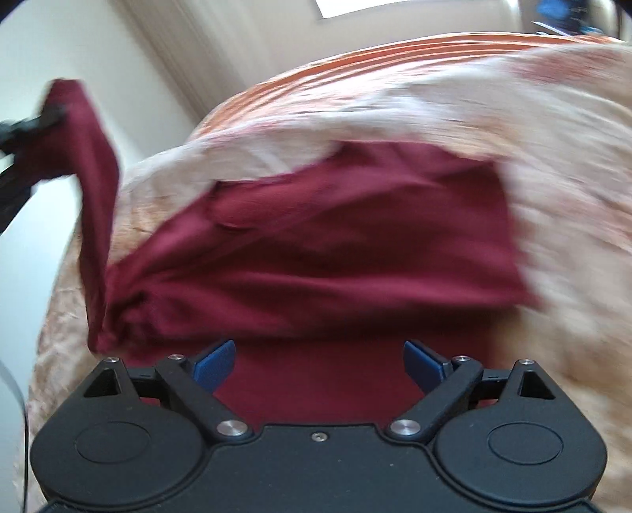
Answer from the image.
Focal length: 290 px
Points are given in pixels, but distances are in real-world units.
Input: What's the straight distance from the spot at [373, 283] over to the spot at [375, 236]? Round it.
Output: Roughly 4 centimeters.
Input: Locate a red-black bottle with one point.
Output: There isn't a red-black bottle in this view.
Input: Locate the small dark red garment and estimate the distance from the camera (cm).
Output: [336, 245], 24 centimeters
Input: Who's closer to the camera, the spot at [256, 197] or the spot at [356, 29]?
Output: The spot at [256, 197] sits closer.
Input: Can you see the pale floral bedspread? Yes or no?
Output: yes
